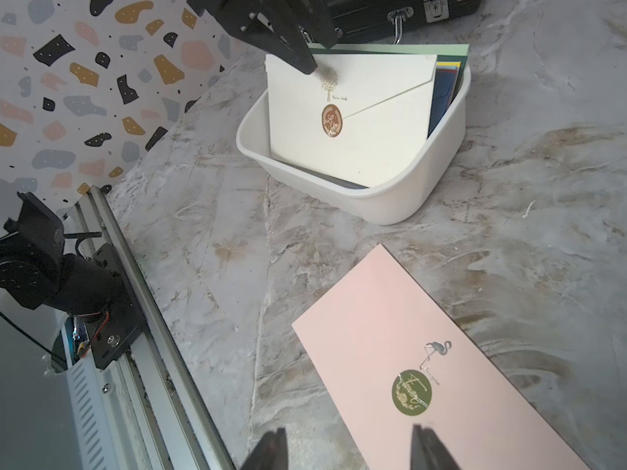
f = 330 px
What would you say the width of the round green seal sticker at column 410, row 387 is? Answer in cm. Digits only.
2.9
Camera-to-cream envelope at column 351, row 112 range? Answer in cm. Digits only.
33.7
